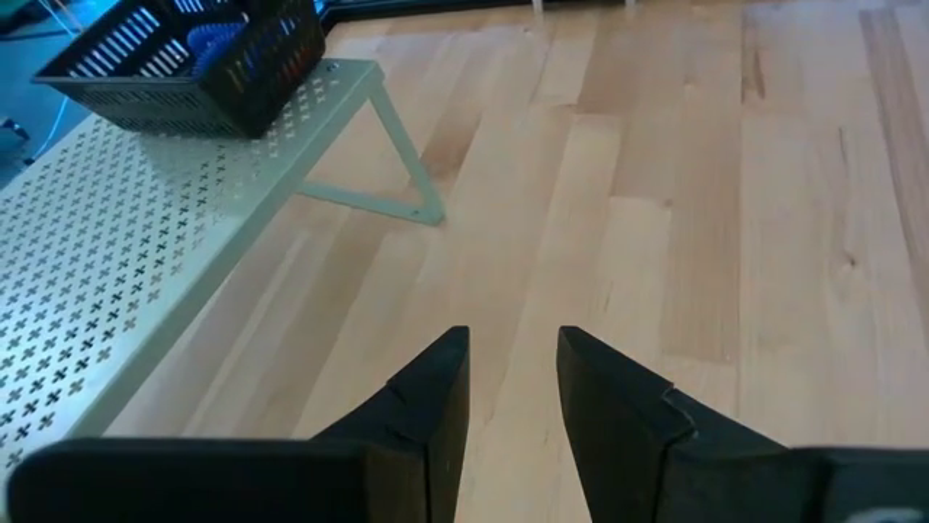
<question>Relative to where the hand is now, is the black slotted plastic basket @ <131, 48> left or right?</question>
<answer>left</answer>
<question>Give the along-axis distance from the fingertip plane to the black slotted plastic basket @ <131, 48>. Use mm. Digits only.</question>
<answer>253</answer>
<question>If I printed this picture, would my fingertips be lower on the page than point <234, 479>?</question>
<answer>no</answer>
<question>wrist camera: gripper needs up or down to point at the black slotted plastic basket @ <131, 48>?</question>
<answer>up</answer>
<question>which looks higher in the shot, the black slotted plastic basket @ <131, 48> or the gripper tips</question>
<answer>the black slotted plastic basket @ <131, 48></answer>
